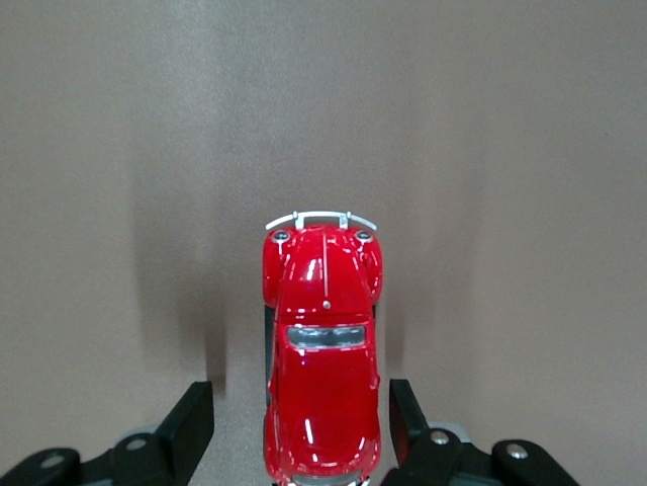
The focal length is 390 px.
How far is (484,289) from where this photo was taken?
168 millimetres

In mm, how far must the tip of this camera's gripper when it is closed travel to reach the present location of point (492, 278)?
96

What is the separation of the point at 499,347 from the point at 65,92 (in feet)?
0.666

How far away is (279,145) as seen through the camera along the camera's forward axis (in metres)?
0.155

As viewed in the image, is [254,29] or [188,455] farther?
[254,29]

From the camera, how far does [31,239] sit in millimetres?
147

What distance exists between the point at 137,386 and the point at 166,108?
0.357 feet

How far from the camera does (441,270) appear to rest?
0.544 ft

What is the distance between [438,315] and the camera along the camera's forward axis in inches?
6.56

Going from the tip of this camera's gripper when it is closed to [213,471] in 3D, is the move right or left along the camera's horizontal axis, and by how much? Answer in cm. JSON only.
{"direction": "left", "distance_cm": 3.6}

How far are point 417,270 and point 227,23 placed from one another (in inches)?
4.87

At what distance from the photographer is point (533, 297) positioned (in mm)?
171

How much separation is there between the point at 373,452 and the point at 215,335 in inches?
2.90

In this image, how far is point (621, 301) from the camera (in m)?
0.176

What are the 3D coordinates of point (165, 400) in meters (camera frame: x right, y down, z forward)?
(-0.064, 0.061, 0.155)

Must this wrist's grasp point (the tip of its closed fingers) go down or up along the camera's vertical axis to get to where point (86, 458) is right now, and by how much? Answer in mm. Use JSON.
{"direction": "down", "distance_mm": 20}

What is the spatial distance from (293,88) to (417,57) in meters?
0.053

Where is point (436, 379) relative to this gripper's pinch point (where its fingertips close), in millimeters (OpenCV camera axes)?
(57, -6, 4)

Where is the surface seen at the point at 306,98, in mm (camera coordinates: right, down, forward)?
(-8, -59, 156)

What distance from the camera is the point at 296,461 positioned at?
130mm

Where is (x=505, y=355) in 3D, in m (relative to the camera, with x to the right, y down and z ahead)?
(0.079, 0.048, 0.171)

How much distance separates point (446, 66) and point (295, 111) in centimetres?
6.6

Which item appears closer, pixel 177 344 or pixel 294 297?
pixel 294 297

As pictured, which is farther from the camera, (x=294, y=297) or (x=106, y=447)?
(x=106, y=447)

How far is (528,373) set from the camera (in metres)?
0.173
